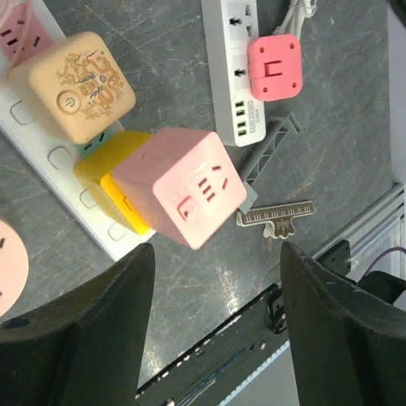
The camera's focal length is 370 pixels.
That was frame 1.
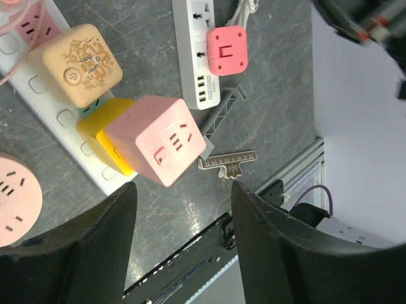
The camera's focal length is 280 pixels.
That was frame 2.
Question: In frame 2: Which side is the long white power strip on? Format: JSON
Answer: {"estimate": "left"}

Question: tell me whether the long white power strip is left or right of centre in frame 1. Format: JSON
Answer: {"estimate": "left"}

